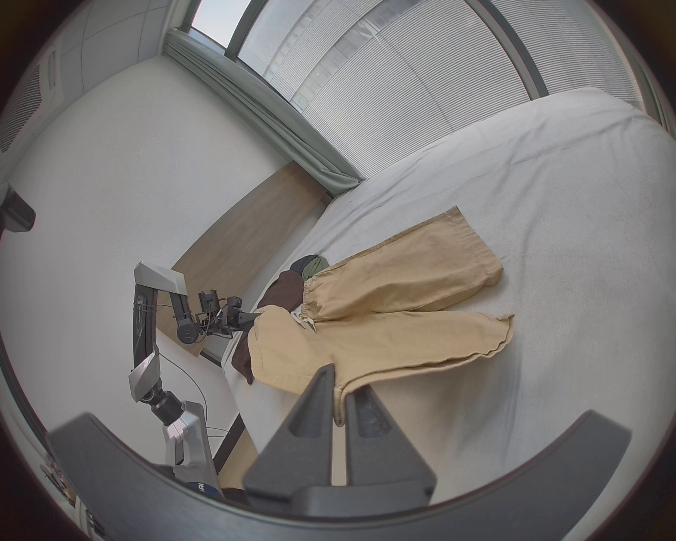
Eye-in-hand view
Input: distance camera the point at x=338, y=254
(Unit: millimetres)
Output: Approximately 641mm.
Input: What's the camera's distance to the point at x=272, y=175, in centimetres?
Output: That's 120cm.
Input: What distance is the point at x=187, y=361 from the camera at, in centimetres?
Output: Roughly 76cm.
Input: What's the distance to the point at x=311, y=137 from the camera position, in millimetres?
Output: Somewhere near 1104mm.
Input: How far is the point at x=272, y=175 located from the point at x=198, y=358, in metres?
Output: I'd say 1.28m.
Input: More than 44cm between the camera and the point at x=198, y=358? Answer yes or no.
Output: yes
